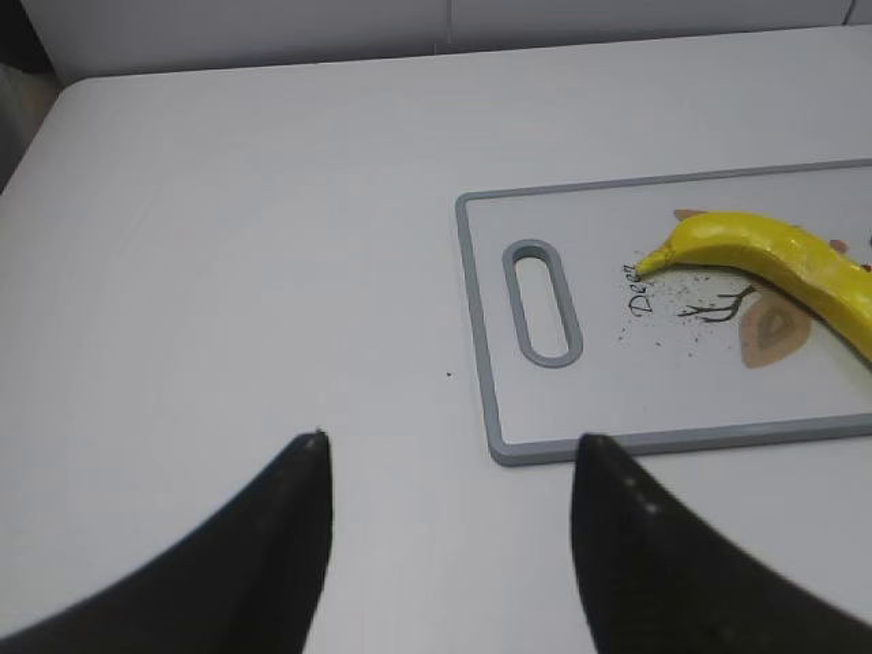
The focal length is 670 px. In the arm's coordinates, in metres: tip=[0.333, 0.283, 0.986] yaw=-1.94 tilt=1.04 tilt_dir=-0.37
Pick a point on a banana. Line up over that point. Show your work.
Banana: at (769, 252)
Where the gripper would land: below the image
Error right in the image ≈ 0.205 m
Error up in the image ≈ 0.249 m
Image right, in the arm's axes = (cos(yaw), sin(yaw)) = (cos(-1.94), sin(-1.94)) = (-0.361, -0.933)
Image up, in the arm's axes = (-sin(yaw), cos(yaw)) = (0.933, -0.361)
Move = error right × image right + error up × image up = 0.205 × (-0.361, -0.933) + 0.249 × (0.933, -0.361) = (0.158, -0.281) m
New position = tip + move = (0.333, 0.283) + (0.158, -0.281) = (0.491, 0.002) m
Length of the move = √(0.158² + (-0.281)²) = 0.322 m
Lined up to begin with (within 0.02 m)? 0.322 ≥ 0.02, so no
